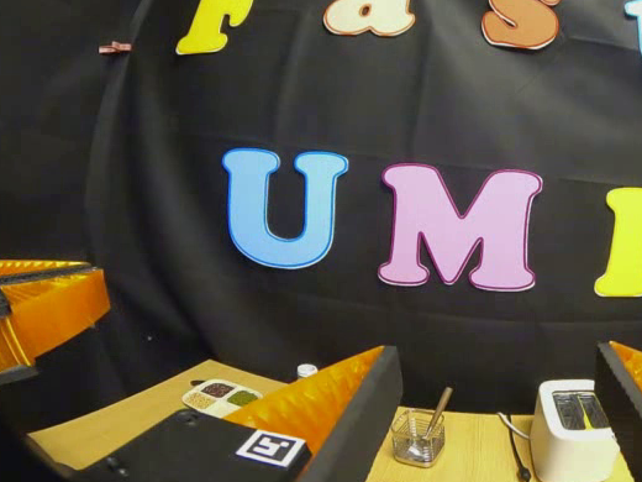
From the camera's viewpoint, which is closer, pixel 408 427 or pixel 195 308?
pixel 408 427

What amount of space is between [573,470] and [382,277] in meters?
0.654

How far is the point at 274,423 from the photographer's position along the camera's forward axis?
0.106 meters

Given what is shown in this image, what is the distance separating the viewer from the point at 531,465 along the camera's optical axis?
56.3 cm

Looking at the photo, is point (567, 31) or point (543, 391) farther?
point (567, 31)

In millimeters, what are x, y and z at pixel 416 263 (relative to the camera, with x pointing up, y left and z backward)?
(-63, -228, -940)

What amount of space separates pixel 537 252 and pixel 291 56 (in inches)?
34.18

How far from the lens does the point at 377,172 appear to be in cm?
95.5

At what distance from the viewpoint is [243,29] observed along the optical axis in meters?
0.994

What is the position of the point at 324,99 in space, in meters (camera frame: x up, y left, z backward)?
(0.408, 0.011, -0.987)

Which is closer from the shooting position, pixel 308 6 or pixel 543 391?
pixel 543 391

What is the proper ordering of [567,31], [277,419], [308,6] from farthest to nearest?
[308,6] > [567,31] > [277,419]

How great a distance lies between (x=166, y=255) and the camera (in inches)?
42.54

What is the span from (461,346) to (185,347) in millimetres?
804

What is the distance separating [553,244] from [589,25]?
687 millimetres

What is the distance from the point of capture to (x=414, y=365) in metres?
0.974

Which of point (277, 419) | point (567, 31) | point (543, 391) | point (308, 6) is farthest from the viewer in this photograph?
point (308, 6)

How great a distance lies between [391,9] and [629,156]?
2.586 ft

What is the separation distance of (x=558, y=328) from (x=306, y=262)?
65.9cm

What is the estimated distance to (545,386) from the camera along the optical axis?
0.607 metres

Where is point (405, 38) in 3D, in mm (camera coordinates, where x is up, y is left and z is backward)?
(593, -183, -900)

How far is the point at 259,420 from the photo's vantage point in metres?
0.106

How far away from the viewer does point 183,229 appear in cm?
107.9
